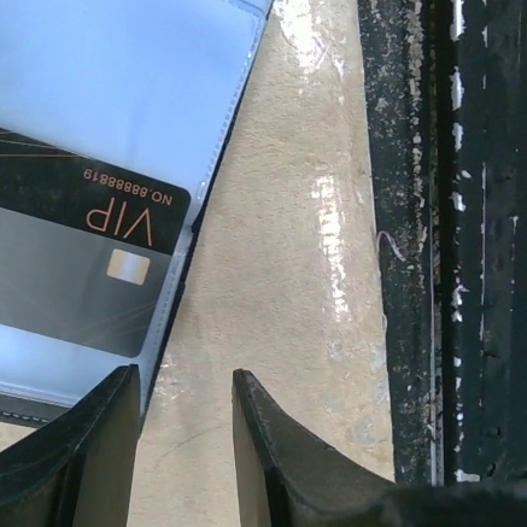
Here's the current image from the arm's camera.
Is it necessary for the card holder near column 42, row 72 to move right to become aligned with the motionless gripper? yes
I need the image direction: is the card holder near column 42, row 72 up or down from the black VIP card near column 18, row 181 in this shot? up
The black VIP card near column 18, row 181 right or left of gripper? left
